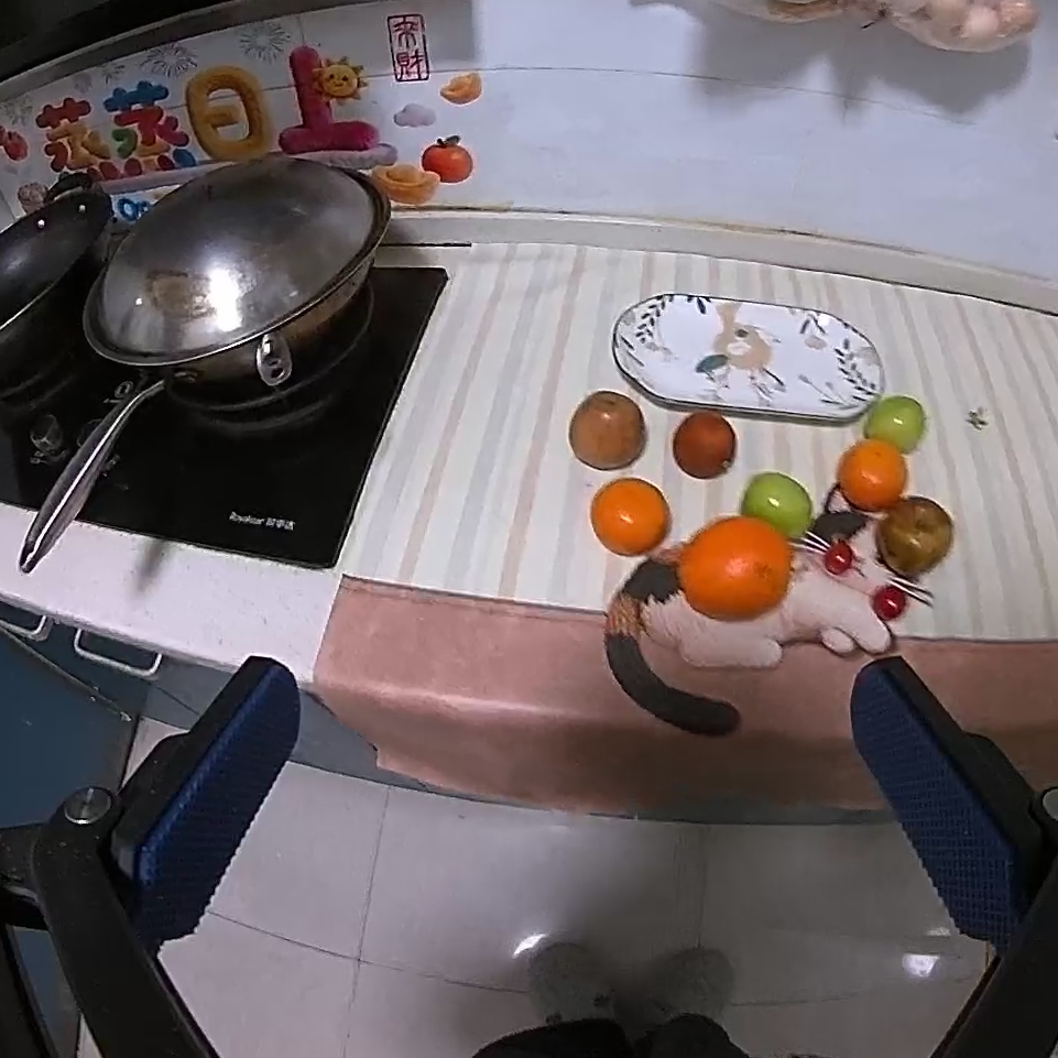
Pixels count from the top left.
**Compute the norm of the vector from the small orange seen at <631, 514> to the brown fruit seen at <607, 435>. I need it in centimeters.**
7.8 centimeters

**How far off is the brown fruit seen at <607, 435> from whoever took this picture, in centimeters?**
55.6 centimeters

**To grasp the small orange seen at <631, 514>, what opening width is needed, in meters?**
0.060 meters

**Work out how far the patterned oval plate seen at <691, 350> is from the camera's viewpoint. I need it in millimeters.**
667 millimeters

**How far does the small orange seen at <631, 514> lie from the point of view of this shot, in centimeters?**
51.1 centimeters

